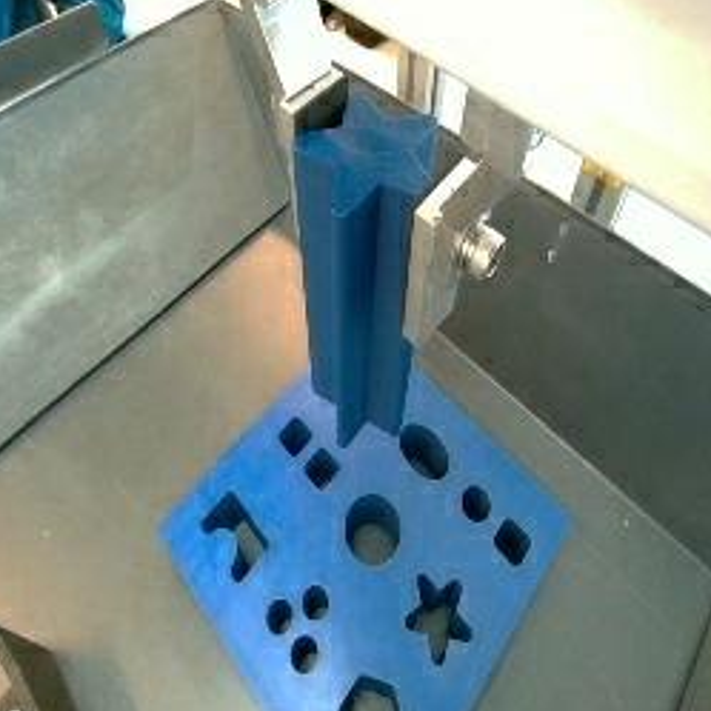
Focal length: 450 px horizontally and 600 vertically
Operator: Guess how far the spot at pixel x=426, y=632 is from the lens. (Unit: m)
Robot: 0.340 metres
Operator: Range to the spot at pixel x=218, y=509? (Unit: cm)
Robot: 35.6 centimetres
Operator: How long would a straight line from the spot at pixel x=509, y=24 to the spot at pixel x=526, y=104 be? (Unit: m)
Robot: 0.010 metres
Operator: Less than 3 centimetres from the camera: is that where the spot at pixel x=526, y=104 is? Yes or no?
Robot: no
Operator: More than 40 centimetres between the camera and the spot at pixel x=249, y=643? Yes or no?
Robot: no
